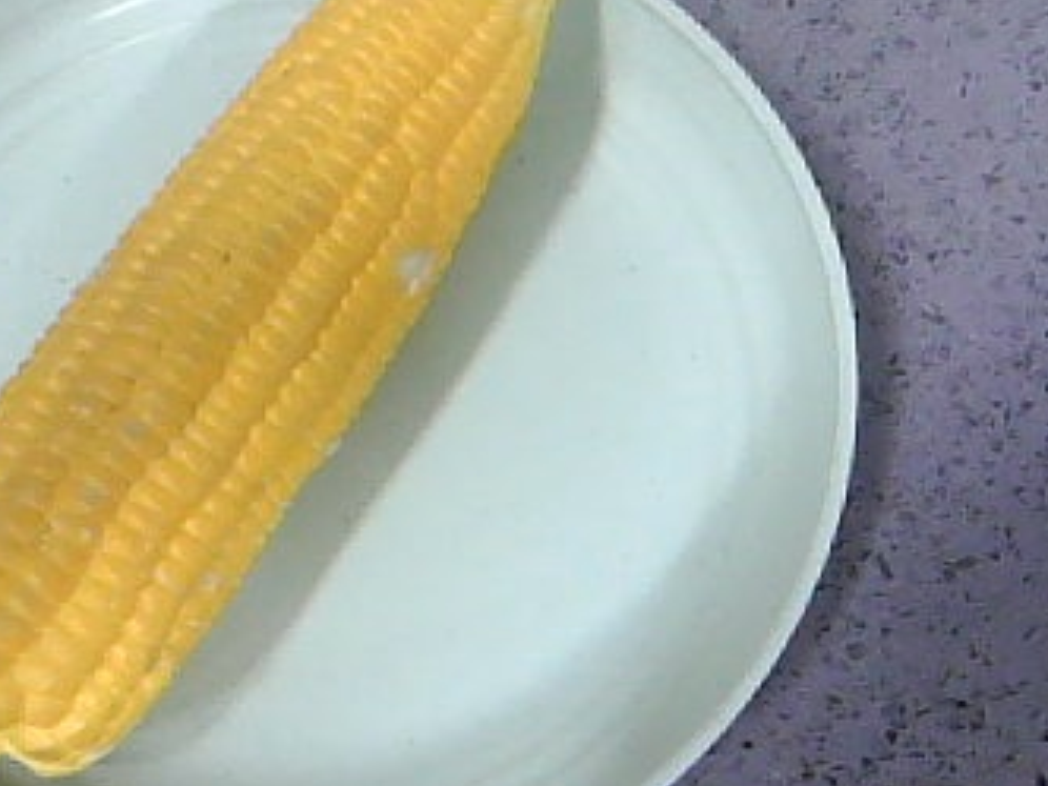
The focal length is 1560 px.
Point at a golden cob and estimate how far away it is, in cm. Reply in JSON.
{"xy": [42, 595], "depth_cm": 22.5}
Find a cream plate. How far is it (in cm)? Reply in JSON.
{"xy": [547, 569], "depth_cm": 27.3}
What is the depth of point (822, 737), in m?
0.269
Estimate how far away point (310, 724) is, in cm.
26.3
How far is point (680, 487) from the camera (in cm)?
27.6
